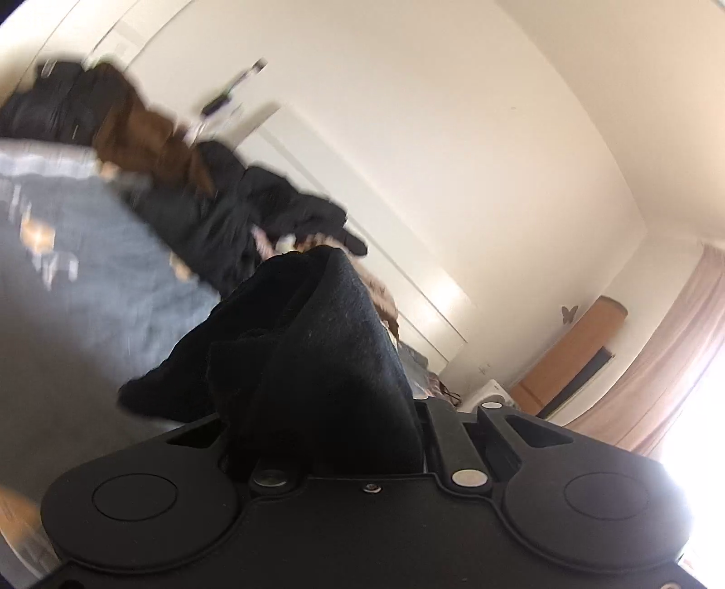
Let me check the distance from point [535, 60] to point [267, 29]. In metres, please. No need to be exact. 1.8
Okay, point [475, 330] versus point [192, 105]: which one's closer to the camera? point [192, 105]
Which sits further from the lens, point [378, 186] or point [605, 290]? point [605, 290]
